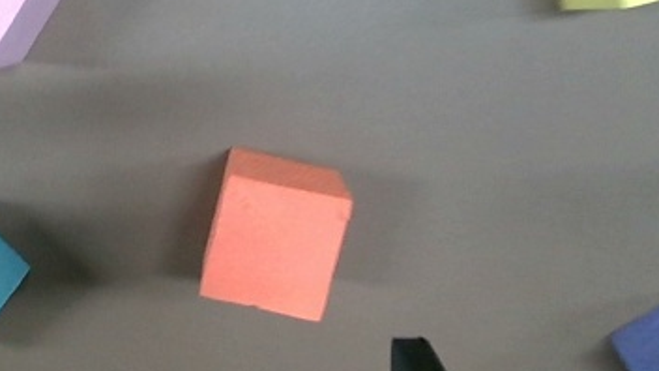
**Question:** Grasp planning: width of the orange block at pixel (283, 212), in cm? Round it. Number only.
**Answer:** 6

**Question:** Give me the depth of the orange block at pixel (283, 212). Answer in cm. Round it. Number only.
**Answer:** 34

